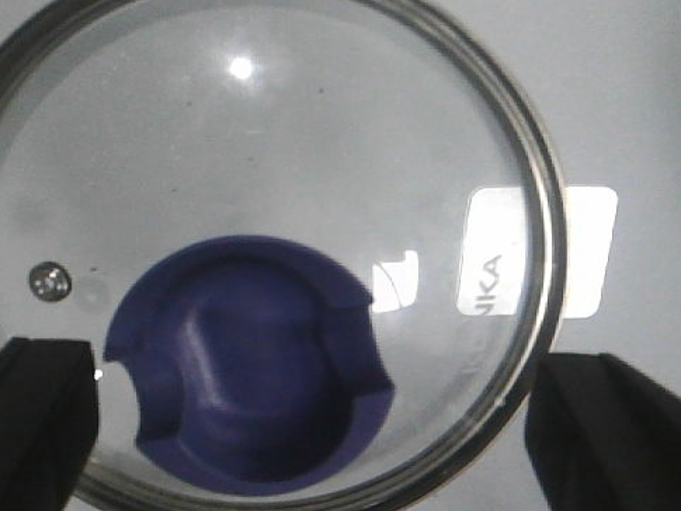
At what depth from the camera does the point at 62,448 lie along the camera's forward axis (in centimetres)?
9.4

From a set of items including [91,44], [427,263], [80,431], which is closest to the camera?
[80,431]

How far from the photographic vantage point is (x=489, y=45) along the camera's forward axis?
0.181m

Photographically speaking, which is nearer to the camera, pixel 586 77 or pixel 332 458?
pixel 332 458

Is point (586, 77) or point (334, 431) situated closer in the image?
point (334, 431)

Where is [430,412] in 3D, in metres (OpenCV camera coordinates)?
(0.028, 0.048, 0.217)

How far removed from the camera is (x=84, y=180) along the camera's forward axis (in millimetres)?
182

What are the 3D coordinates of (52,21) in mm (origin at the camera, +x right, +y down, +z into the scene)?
(-68, -55, 162)

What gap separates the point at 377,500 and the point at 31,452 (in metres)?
0.152

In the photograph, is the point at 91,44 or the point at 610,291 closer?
the point at 91,44

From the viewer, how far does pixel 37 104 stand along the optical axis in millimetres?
174

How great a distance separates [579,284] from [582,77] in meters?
0.060

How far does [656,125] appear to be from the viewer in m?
0.192

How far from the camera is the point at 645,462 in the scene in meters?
0.088

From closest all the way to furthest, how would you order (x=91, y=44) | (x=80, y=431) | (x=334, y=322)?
(x=80, y=431), (x=334, y=322), (x=91, y=44)

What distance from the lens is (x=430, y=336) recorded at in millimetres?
207

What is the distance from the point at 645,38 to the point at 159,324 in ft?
0.471

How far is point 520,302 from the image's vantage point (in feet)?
0.677

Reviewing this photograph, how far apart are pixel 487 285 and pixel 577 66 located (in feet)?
0.212

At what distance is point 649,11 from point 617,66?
0.015 meters

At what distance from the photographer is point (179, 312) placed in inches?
5.42

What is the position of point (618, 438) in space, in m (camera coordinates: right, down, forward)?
(0.036, 0.024, 0.092)

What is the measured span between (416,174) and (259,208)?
44 mm
